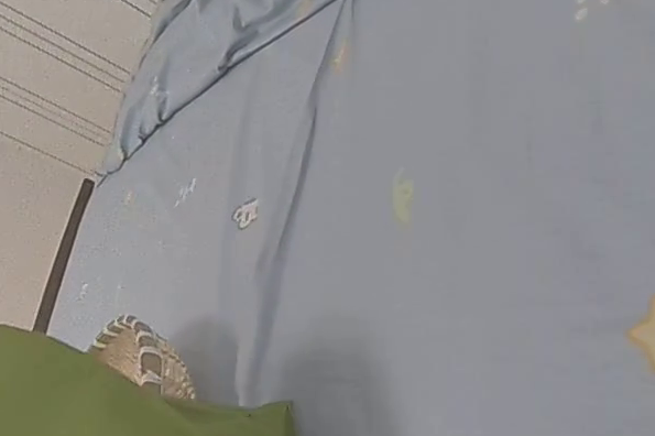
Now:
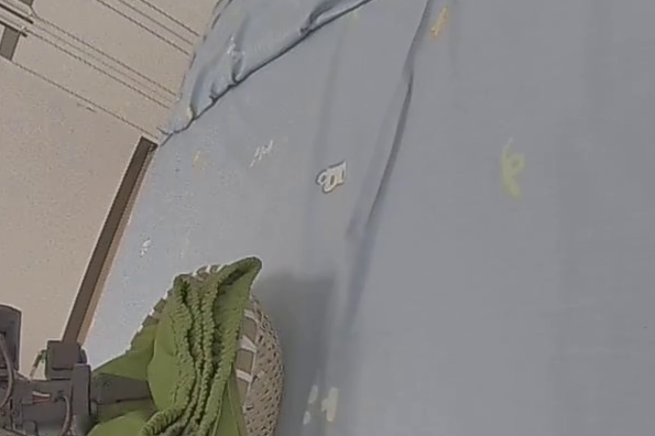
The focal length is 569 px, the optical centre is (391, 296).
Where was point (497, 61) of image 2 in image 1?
[390, 91]
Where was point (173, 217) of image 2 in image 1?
[107, 259]
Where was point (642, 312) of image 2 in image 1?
[519, 329]
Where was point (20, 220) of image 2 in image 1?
out of view
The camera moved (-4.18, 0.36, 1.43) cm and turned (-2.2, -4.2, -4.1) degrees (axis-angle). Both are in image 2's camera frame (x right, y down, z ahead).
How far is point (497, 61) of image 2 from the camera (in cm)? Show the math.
In image 1: (390, 91)
Lens distortion: too large to triangulate
Depth by eye ≈ 45.5 cm
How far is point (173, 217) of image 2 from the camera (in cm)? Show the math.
In image 1: (107, 259)
Lens distortion: too large to triangulate
Depth by eye ≈ 95.2 cm
